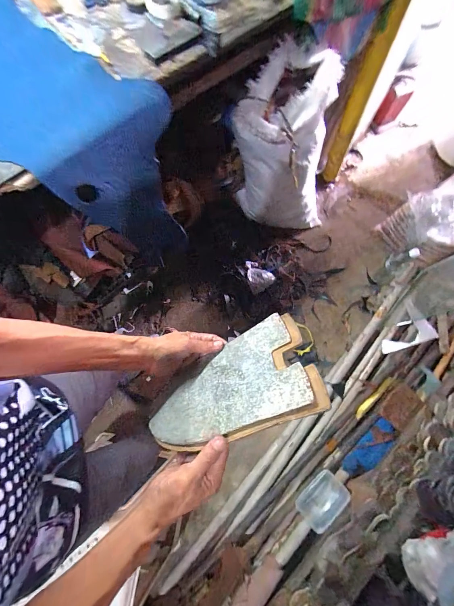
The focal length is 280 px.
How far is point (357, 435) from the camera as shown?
43.14 inches

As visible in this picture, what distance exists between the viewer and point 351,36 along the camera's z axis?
93.5 cm

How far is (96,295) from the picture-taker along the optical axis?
1.338 m

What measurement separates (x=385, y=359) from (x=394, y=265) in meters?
0.442

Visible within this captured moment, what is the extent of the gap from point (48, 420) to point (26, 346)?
0.231 metres

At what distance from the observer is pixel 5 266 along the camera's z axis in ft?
3.112

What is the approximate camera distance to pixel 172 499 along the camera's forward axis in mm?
336

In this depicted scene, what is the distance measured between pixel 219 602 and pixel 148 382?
2.633 ft

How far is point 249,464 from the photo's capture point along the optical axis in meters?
1.197

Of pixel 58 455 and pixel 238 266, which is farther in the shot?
pixel 238 266

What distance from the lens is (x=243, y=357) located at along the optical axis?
430 mm

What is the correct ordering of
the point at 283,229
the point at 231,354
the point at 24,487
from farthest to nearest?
the point at 283,229
the point at 231,354
the point at 24,487

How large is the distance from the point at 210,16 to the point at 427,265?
1.236 m

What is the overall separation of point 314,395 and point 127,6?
107.6 centimetres

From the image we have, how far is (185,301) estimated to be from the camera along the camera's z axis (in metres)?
1.427

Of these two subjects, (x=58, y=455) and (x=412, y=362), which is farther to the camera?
(x=412, y=362)

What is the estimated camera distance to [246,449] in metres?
1.230

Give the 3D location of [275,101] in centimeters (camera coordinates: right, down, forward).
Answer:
(16.6, -67.9, 94.5)

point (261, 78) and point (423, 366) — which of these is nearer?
point (261, 78)

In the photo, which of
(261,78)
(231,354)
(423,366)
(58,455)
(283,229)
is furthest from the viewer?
(283,229)

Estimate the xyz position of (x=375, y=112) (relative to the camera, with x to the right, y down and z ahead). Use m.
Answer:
(0.801, -1.022, 1.503)

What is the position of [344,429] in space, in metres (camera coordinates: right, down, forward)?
(0.466, 0.503, 1.112)

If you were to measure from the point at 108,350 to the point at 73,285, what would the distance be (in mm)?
811
